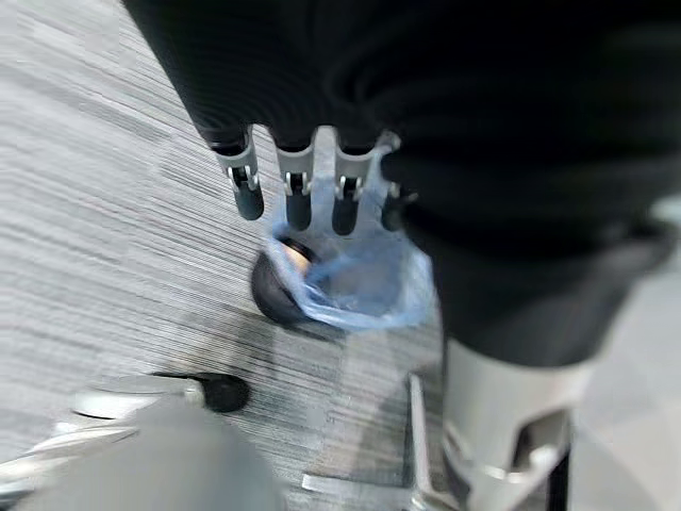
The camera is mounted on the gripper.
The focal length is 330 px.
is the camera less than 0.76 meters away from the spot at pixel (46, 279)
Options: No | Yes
Yes
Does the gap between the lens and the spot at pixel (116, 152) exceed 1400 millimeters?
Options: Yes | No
No
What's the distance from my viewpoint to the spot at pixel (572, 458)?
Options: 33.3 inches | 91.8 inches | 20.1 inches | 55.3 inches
33.3 inches
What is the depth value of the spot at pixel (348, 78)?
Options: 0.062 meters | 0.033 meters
0.062 meters
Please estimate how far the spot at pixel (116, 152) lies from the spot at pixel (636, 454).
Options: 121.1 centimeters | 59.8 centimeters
121.1 centimeters
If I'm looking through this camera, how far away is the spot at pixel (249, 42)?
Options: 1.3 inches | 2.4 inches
2.4 inches
